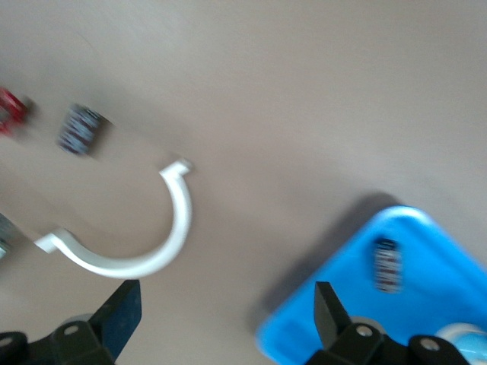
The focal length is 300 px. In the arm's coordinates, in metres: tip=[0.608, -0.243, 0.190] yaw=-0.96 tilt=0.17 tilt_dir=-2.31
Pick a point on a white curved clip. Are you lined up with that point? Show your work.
White curved clip: pixel (139, 266)
Where the gripper would land: (230, 197)
Error right in the picture: about -0.110 m
Error up in the picture: about -0.075 m
Picture right, in the arm's axes = (cos(yaw), sin(yaw)) = (cos(-0.96), sin(-0.96)) = (0.574, -0.819)
Picture up, in the arm's axes = (-sin(yaw), cos(yaw)) = (0.819, 0.574)
Move = error right * picture right + error up * picture up = -0.110 * (0.574, -0.819) + (-0.075) * (0.819, 0.574) = (-0.125, 0.047) m
Goal = tip + move = (0.608, -0.243) + (-0.125, 0.047) = (0.483, -0.196) m
Distance to move = sqrt((-0.125)^2 + 0.047^2) = 0.134 m
Lined up (within 0.02 m)? 0.134 >= 0.02, so no
